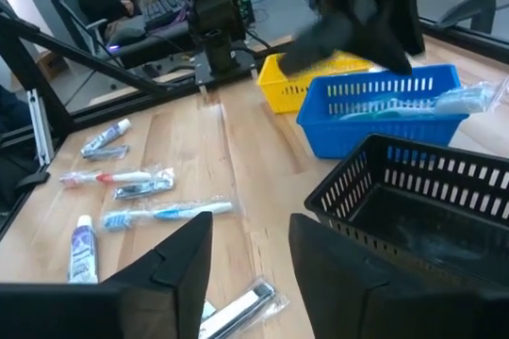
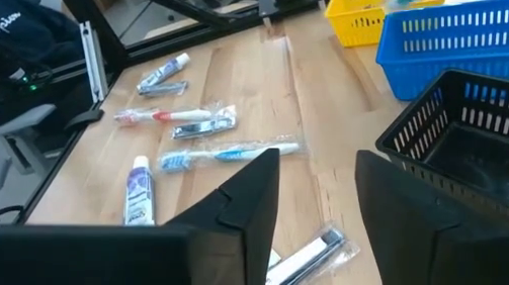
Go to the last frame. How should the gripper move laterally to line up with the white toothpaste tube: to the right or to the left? left
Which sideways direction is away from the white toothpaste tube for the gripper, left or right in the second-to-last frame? right
